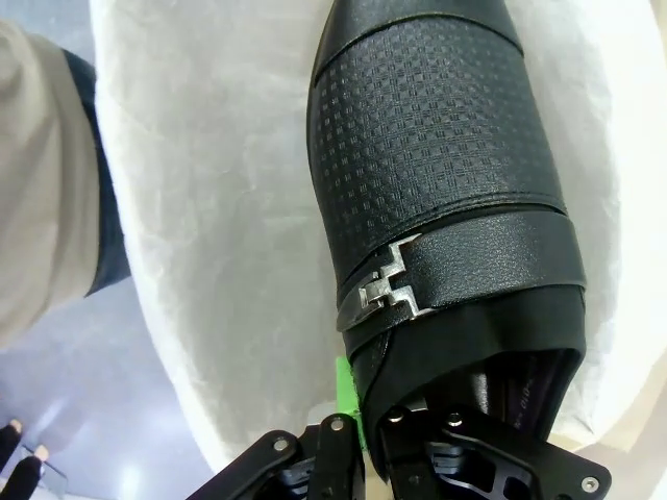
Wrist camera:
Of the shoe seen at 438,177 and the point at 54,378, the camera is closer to the shoe seen at 438,177.
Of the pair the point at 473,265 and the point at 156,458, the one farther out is the point at 156,458.
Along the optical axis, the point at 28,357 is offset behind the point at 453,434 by 114 cm.
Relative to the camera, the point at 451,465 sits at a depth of 10 cm.
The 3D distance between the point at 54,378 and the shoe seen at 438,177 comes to 181 cm.
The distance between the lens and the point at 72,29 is 86 cm.
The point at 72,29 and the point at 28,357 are 136 cm apart.
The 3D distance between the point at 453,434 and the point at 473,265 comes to 5 cm.
